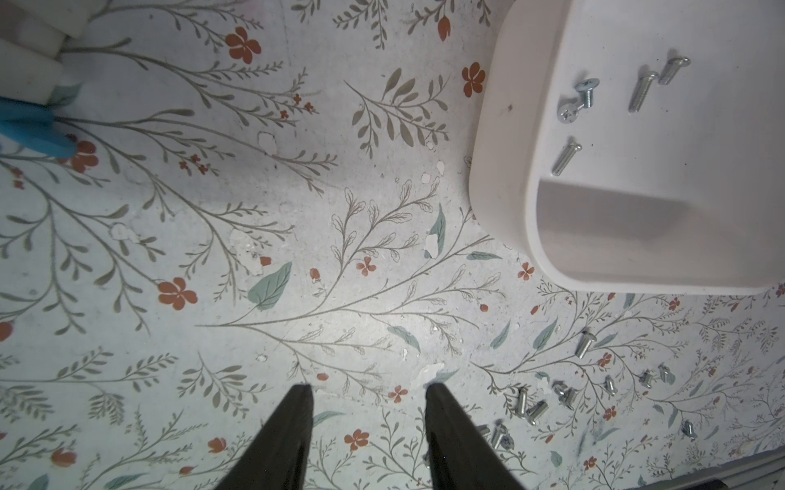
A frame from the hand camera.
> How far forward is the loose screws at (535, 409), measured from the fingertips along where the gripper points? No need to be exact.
Approx. 10 centimeters.
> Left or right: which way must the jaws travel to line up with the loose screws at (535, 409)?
Right.
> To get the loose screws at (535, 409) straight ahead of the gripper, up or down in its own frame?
Down.
